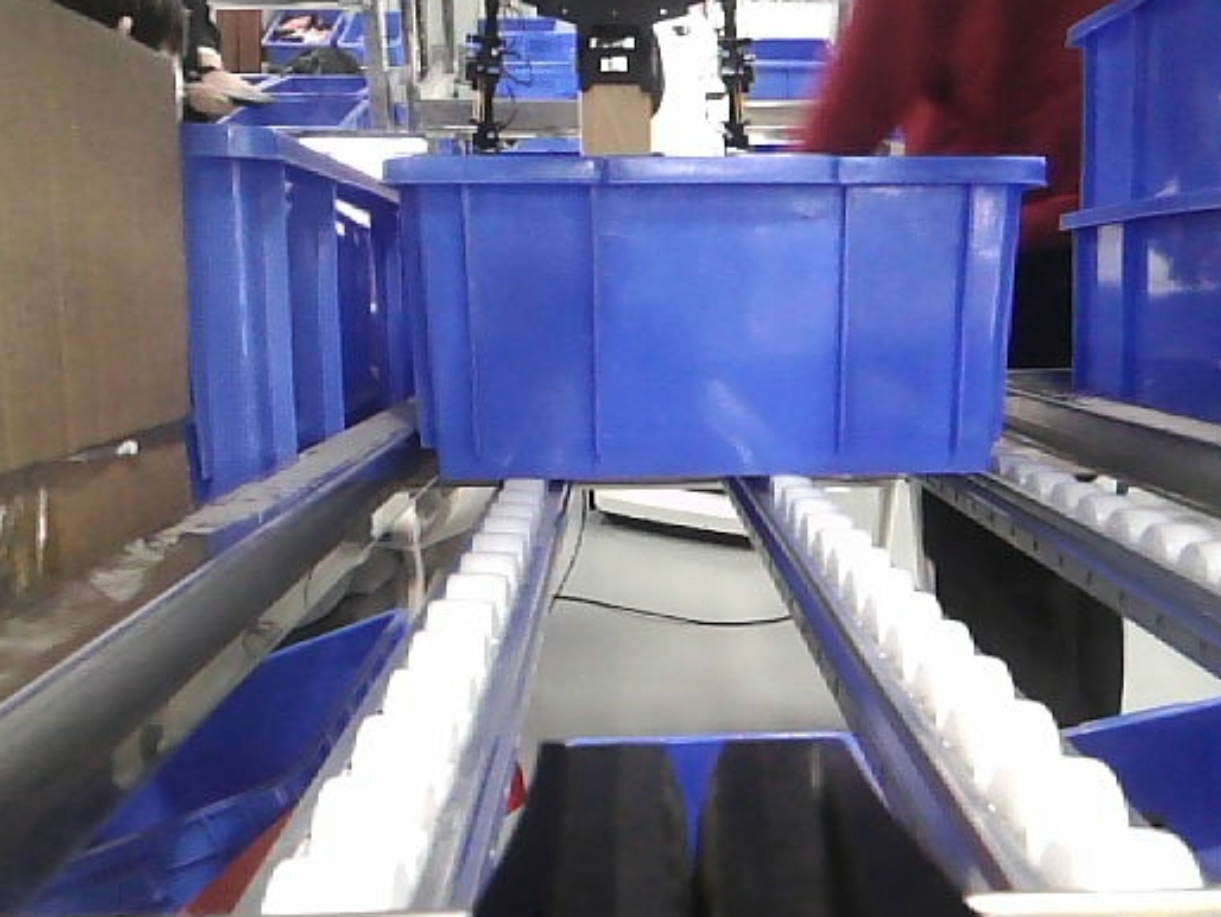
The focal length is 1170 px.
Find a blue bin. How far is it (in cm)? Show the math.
Location: (640, 317)
Opposite edges: (425, 319), (1009, 315)
Apparent span = sqrt((1009 - 425)**2 + (319 - 315)**2) = 584 px
True span ~ 33.1 cm
Distance from the camera = focal length * true span / apparent span = 1170 * 33.1 / 584 = 66.3 cm
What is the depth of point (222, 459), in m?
0.563
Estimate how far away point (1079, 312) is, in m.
0.863
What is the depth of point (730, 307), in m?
0.643
